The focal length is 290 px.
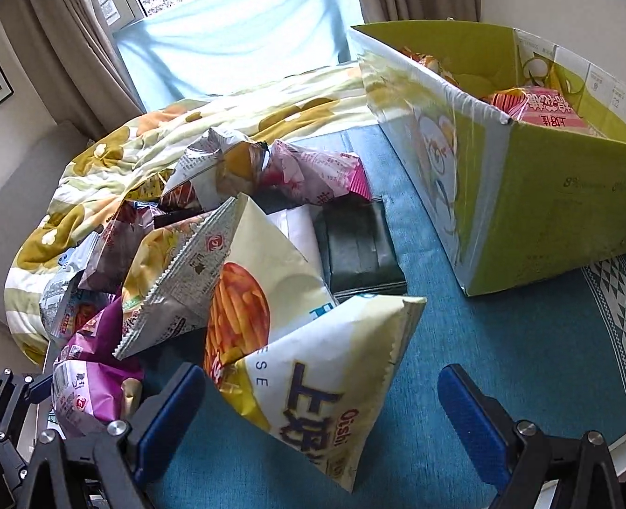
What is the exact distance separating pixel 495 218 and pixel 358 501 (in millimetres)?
151

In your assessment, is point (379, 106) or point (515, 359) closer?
point (515, 359)

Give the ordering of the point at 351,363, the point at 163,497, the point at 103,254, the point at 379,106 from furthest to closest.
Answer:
the point at 379,106, the point at 103,254, the point at 163,497, the point at 351,363

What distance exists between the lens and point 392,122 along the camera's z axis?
22.0 cm

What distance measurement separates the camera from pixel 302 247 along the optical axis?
179 millimetres

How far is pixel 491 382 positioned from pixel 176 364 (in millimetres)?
209

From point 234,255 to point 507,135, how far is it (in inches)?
4.68

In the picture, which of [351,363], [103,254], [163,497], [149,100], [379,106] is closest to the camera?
[351,363]

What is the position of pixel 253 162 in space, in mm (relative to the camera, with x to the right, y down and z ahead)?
(-50, -77, 228)

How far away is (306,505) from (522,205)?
7.01 inches

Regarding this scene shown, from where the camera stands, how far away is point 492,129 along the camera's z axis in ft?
0.257

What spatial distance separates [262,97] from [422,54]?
712 mm

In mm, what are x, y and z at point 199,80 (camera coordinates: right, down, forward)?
(-558, -883, 1158)

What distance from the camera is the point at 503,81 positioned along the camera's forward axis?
267mm

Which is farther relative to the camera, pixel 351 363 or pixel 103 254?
pixel 103 254

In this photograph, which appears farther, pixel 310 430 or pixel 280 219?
pixel 280 219

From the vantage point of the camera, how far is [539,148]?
71mm

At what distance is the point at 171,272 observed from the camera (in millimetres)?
150

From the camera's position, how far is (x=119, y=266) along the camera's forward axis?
0.649 feet

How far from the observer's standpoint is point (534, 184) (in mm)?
84

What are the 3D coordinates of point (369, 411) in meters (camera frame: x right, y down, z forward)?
(0.020, 0.056, 0.092)

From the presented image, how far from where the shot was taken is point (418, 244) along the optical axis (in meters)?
0.189

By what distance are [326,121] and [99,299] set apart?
0.586 meters
